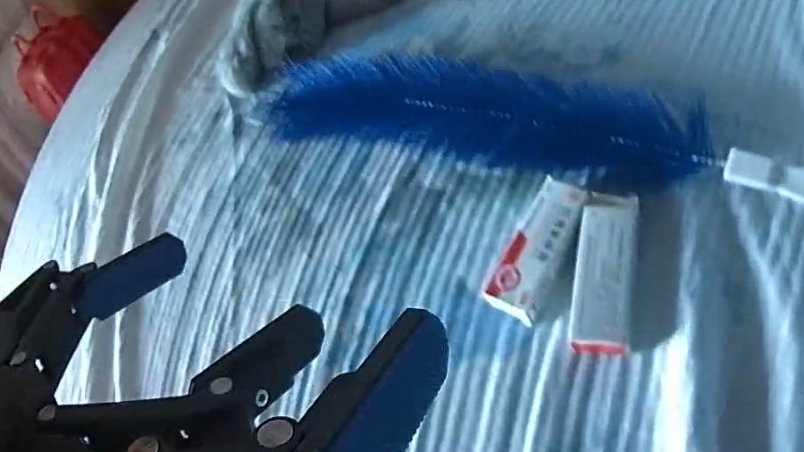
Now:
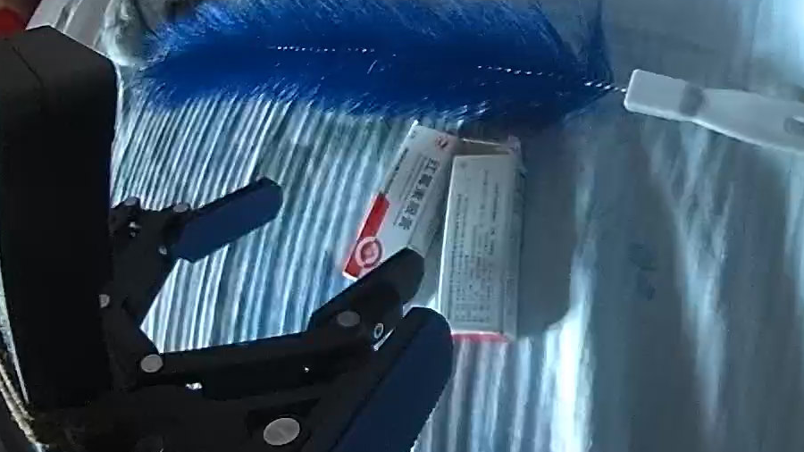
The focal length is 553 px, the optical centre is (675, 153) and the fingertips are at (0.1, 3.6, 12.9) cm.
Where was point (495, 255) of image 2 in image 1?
[620, 284]
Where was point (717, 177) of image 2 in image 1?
[794, 234]
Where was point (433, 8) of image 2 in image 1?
[557, 84]
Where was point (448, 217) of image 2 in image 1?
[580, 253]
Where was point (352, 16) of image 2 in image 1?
[486, 83]
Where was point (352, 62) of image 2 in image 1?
[487, 123]
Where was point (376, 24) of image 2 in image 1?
[512, 92]
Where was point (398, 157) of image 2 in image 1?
[535, 204]
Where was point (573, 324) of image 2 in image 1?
[679, 340]
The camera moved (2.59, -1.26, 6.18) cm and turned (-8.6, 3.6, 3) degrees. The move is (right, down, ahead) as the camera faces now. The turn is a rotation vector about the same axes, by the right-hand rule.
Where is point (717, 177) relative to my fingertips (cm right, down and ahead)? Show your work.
In image 1: (794, 234)
Lens distortion: small
With the camera's turn undone = (794, 234) rotated by (8.6, -3.6, -3) degrees = (759, 145)
Shift in x = 759 - 717 = 42 px
Pixels from centre = 759 - 675 = 84 px
Depth = (focal length * move right - pixels from centre * move ahead) / shift = (553 * 2.59 - 84 * 6.18) / 42 = (1432.27 - 519.12) / 42 = 913.15 / 42 = 21.7 cm
Right of the camera = (x - centre x) * depth / focal length = (717 - 675) * 21.7 / 553 = 1.6 cm
Down from the camera = (y - centre y) * depth / focal length = (177 - 153) * 21.7 / 553 = 0.9 cm
Offset = (right, down, depth) - fingertips = (1.6, 0.9, 21.7) - (0.1, 3.6, 12.9) = (1.5, -2.7, 8.8) cm
Would closing now pinch that exact spot? no
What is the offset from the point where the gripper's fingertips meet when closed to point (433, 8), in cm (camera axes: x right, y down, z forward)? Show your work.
In image 1: (557, 84)
Lens distortion: too large to triangulate
Depth ~ 22.0 cm
Right of the camera ~ -10.6 cm
Down from the camera ~ -6.4 cm
Offset = (right, down, depth) - fingertips = (-10.6, -6.4, 22.0) - (0.1, 3.6, 12.9) = (-10.7, -10.0, 9.1) cm
Would closing now pinch that exact spot? no
